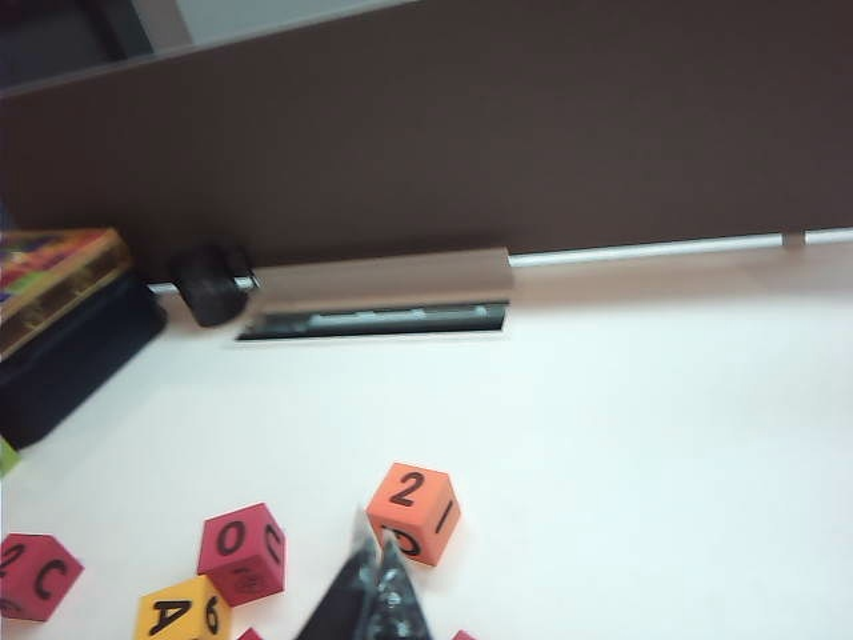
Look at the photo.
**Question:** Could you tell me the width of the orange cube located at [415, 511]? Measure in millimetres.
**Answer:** 72 millimetres

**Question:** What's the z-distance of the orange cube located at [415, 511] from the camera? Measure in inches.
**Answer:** 17.9 inches

